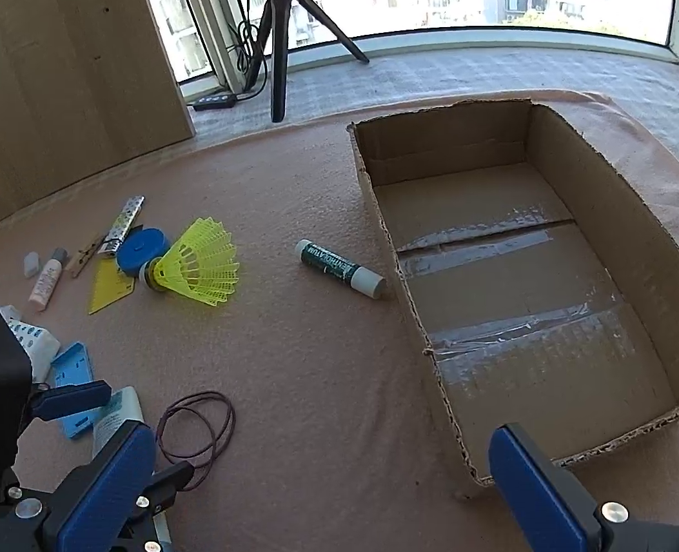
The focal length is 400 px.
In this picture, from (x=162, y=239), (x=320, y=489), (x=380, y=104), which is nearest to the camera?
(x=320, y=489)

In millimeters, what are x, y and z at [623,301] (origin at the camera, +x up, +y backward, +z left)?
(-13, -224, -197)

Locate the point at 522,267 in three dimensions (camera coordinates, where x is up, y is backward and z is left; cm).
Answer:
(0.7, -25.5, -12.7)

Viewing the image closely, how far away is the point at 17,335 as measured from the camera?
10.35 inches

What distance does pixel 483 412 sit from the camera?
0.199 metres

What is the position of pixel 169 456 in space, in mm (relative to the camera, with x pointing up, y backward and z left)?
(-111, -212, 105)

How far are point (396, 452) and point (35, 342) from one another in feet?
0.954

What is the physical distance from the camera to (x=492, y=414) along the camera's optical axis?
198mm

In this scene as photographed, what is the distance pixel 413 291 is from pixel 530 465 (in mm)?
181

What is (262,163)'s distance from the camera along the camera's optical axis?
1.273 feet

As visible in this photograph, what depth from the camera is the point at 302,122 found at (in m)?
0.422

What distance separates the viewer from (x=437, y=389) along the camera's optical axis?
15.7 centimetres

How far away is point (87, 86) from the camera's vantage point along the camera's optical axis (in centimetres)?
39.1

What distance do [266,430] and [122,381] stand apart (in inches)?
4.82

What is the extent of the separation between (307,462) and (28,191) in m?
0.574

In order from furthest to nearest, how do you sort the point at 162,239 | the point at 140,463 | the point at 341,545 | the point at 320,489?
the point at 162,239, the point at 320,489, the point at 341,545, the point at 140,463

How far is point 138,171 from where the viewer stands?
0.439 meters

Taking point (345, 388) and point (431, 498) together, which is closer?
point (431, 498)

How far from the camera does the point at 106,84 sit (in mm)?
396

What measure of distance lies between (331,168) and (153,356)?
0.739 feet

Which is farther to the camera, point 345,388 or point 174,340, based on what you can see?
point 174,340

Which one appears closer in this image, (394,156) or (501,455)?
(501,455)

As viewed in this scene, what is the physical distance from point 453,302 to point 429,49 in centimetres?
47.7
